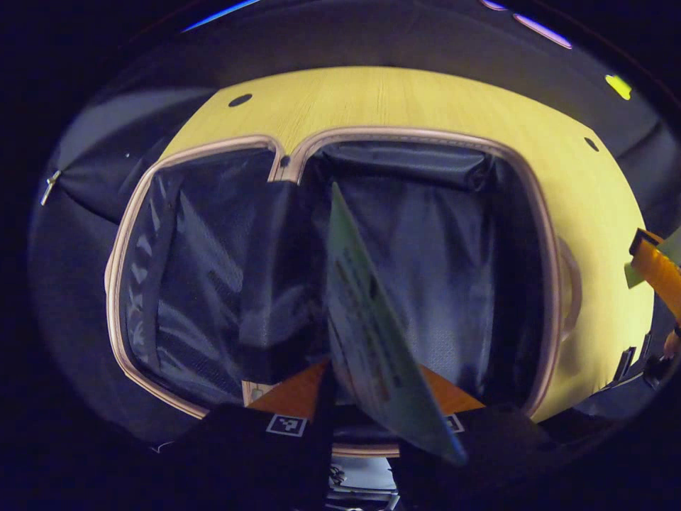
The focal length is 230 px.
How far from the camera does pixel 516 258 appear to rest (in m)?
0.164

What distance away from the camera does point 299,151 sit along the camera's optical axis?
0.193 metres

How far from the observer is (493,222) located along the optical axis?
0.655 feet

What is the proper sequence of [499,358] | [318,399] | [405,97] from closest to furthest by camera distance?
1. [318,399]
2. [499,358]
3. [405,97]

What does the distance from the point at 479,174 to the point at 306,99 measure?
32.7 centimetres

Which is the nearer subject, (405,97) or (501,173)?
(501,173)

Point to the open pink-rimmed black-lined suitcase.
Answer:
(126, 235)

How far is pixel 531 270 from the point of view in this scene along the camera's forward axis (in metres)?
0.143

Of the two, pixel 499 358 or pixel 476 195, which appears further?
pixel 476 195

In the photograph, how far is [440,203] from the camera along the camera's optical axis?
217mm

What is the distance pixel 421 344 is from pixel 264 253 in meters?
0.163

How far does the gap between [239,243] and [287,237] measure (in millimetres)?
58

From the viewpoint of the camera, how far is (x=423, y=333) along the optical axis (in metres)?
0.189

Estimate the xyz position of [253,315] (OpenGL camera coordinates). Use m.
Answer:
(-0.058, -0.044, -0.136)

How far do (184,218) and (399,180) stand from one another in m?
0.255

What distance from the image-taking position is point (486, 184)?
0.645 feet

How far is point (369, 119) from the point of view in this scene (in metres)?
0.286

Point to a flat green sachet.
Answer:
(367, 341)

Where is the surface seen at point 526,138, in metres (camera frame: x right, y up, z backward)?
(0.331, 0.252, -0.256)
